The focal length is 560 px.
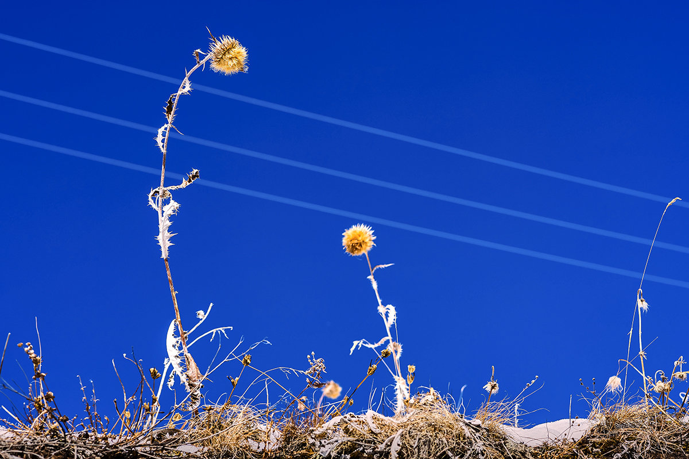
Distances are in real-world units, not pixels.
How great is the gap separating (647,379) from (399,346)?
216 centimetres

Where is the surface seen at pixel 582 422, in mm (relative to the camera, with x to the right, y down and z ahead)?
(1899, 1537, 4496)

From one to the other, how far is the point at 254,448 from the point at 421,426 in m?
1.12

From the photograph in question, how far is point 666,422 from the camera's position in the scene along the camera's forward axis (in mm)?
4020

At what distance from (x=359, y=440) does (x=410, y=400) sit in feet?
1.66

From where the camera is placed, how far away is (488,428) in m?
3.57

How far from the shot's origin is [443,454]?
3.28 meters

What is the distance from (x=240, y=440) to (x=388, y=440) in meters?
0.99

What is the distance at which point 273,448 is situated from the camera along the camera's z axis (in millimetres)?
3650

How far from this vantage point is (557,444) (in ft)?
12.8

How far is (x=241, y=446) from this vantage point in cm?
357

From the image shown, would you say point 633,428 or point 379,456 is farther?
point 633,428

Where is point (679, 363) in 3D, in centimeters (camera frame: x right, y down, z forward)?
(271, 108, 455)

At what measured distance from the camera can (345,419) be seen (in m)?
3.58

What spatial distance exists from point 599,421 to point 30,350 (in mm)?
3885

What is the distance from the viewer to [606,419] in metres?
4.18

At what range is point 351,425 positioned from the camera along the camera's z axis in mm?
3557

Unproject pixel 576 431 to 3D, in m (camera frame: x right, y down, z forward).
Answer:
(1.76, 1.54, 4.29)

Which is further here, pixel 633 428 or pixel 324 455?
pixel 633 428

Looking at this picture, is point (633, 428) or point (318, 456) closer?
point (318, 456)

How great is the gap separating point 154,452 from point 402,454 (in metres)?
1.45
